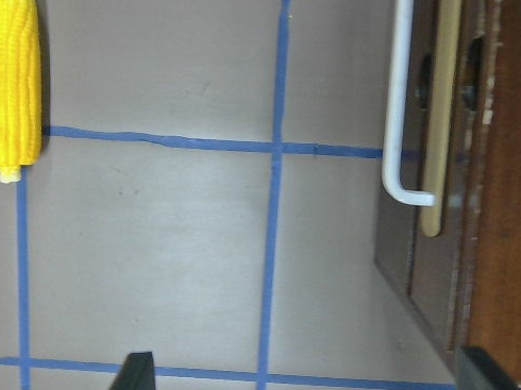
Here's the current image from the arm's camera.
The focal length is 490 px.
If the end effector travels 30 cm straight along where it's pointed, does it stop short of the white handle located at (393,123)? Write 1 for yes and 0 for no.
0

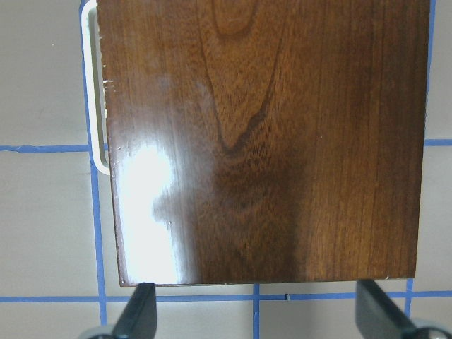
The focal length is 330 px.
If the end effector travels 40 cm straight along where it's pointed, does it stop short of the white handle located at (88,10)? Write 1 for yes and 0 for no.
0

